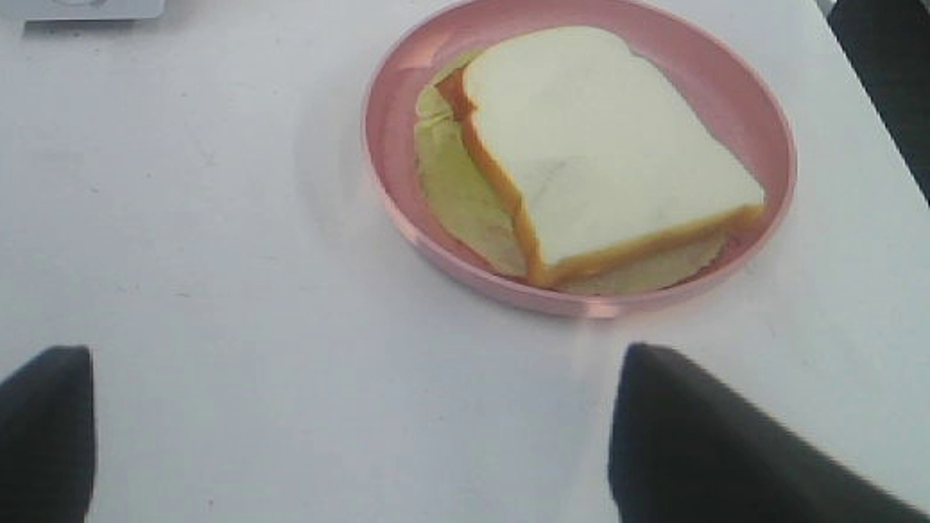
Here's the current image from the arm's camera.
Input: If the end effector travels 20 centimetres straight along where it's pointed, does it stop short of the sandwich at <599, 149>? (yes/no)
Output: yes
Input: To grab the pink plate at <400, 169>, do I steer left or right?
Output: right
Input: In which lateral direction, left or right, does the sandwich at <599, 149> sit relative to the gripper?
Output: right
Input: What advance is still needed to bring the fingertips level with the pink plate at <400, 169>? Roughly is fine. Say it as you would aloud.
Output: thirty-two centimetres
